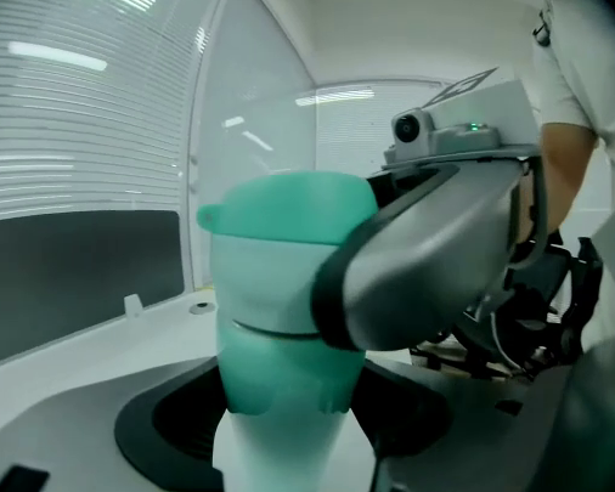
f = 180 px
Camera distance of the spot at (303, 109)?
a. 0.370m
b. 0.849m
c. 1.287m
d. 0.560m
c.
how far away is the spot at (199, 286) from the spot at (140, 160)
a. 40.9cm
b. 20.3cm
a.
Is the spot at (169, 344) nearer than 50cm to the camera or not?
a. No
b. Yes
b.
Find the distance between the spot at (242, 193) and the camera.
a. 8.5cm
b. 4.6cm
b.
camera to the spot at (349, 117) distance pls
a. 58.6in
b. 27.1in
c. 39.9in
a.
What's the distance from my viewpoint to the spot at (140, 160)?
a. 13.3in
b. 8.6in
a.
